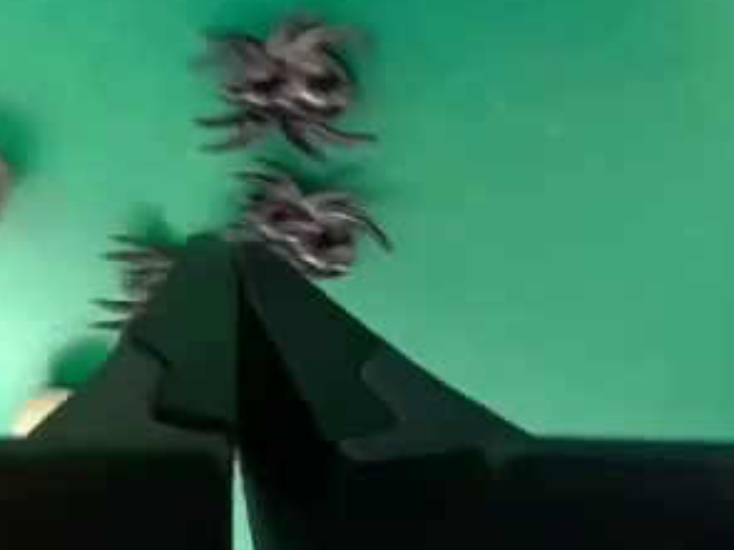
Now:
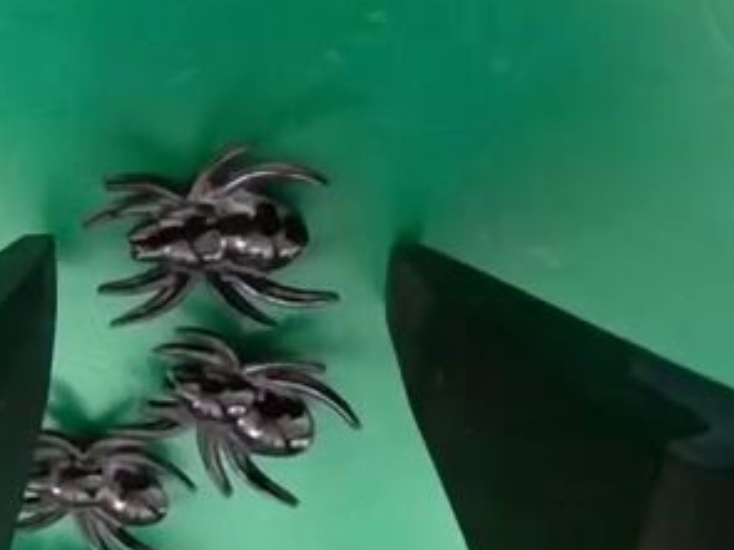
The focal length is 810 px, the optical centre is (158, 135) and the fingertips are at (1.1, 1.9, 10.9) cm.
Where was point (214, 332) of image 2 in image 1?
[280, 165]
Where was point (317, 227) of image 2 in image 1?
[365, 82]
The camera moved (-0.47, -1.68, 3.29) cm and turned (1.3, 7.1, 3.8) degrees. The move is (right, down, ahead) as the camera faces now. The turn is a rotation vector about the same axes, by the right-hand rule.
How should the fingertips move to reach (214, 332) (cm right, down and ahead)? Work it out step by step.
Match in image 1: (280, 165)
Lens distortion: small
Without the rotation = (280, 165) rotated by (-1.3, -7.1, -3.8) degrees = (181, 178)
Parallax in y = 178 - 332 = -154 px
Pixels from centre = 178 - 135 = 43 px
Depth = (focal length · move down - pixels from centre · move ahead) / parallax = (810 · (-1.68) - 43 · 3.29) / (-154) = (-1360.8 - 141.47) / (-154) = -1502.27 / (-154) = 9.8 cm
Right of the camera = (x - centre x) · depth / focal length = (214 - 158) · 9.8 / 810 = 0.7 cm
Down from the camera = (y - centre y) · depth / focal length = (332 - 135) · 9.8 / 810 = 2.4 cm
Offset = (right, down, depth) - fingertips = (0.7, 2.4, 9.8) - (1.1, 1.9, 10.9) = (-0.4, 0.5, -1.1) cm
Between the fingers? yes
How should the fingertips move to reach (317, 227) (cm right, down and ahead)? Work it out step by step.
Match in image 1: (365, 82)
Lens distortion: small
Without the rotation = (365, 82) rotated by (-1.3, -7.1, -3.8) degrees = (257, 91)
Parallax in y = 91 - 227 = -136 px
Pixels from centre = 91 - 135 = -44 px
Depth = (focal length · move down - pixels from centre · move ahead) / parallax = (810 · (-1.68) - (-44) · 3.29) / (-136) = (-1360.8 - (-144.76)) / (-136) = -1216.04 / (-136) = 8.9 cm
Right of the camera = (x - centre x) · depth / focal length = (317 - 158) · 8.9 / 810 = 1.7 cm
Down from the camera = (y - centre y) · depth / focal length = (227 - 135) · 8.9 / 810 = 1.0 cm
Offset = (right, down, depth) - fingertips = (1.7, 1.0, 8.9) - (1.1, 1.9, 10.9) = (0.6, -0.9, -2.0) cm
Between the fingers? maybe
